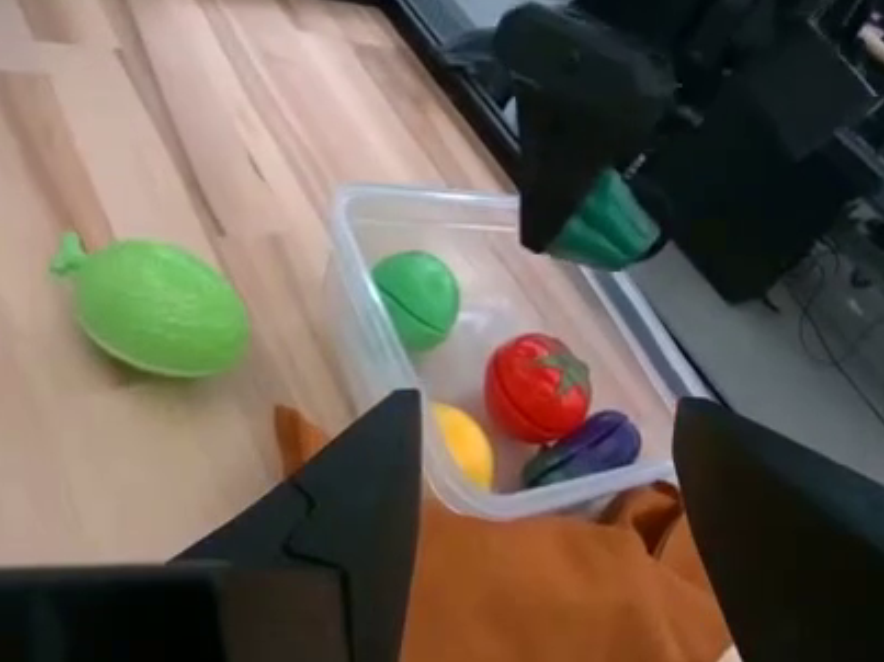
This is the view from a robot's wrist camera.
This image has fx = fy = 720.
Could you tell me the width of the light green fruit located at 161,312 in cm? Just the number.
6.8
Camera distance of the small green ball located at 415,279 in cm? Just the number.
34.3
